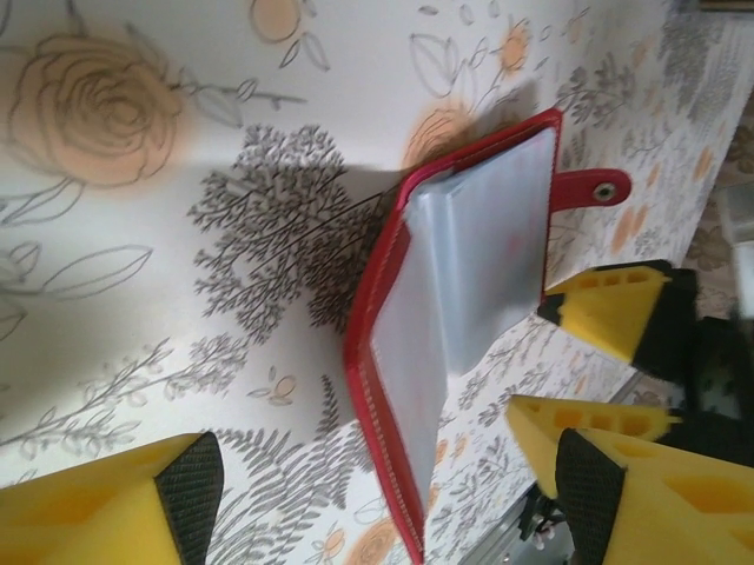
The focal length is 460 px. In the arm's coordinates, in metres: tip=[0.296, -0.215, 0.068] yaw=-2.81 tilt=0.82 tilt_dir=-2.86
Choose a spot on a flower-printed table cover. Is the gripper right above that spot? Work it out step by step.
Flower-printed table cover: at (205, 155)
Where the gripper would land: (244, 346)
Error right in the image: about -0.002 m
Error up in the image: about 0.053 m
Image right, in the arm's axes = (cos(yaw), sin(yaw)) = (cos(-2.81), sin(-2.81)) = (-0.946, -0.326)
Image up, in the arm's axes = (-sin(yaw), cos(yaw)) = (0.326, -0.946)
Move = error right * image right + error up * image up = -0.002 * (-0.946, -0.326) + 0.053 * (0.326, -0.946) = (0.019, -0.049) m
Target = tip + move = (0.296, -0.215) + (0.019, -0.049) = (0.315, -0.264) m
Length of the move = sqrt(0.019^2 + (-0.049)^2) = 0.053 m
Lined up (within 0.02 m)? 0.053 >= 0.02, so no
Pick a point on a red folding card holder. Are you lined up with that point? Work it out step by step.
Red folding card holder: at (454, 273)
Where the gripper would land: (244, 346)
Error right in the image: about 0.077 m
Error up in the image: about -0.002 m
Image right, in the arm's axes = (cos(yaw), sin(yaw)) = (cos(-2.81), sin(-2.81)) = (-0.946, -0.326)
Image up, in the arm's axes = (-sin(yaw), cos(yaw)) = (0.326, -0.946)
Move = error right * image right + error up * image up = 0.077 * (-0.946, -0.326) + (-0.002) * (0.326, -0.946) = (-0.073, -0.023) m
Target = tip + move = (0.296, -0.215) + (-0.073, -0.023) = (0.223, -0.238) m
Length of the move = sqrt((-0.073)^2 + (-0.023)^2) = 0.077 m
Lined up (within 0.02 m)? 0.077 >= 0.02, so no
